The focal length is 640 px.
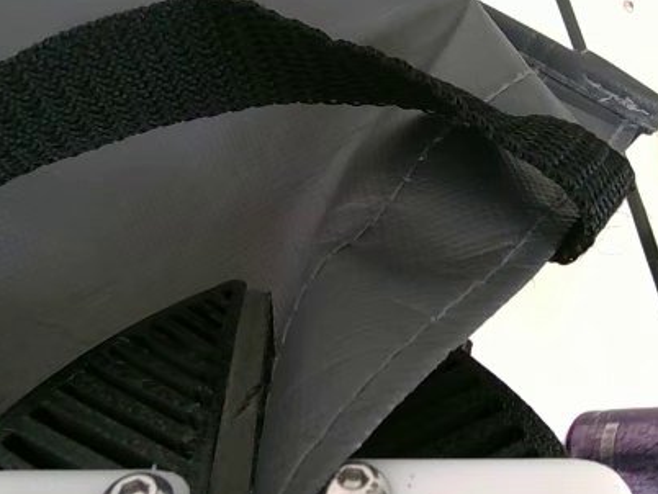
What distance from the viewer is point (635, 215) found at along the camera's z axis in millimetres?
535

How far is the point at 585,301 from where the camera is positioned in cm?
48.4

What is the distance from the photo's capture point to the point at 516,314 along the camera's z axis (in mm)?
455

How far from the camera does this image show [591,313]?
19.06 inches

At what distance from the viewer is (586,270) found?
494 millimetres

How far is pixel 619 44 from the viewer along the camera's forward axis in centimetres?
58.5

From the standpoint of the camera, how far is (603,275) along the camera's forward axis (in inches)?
19.67

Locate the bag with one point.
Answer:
[369,273]
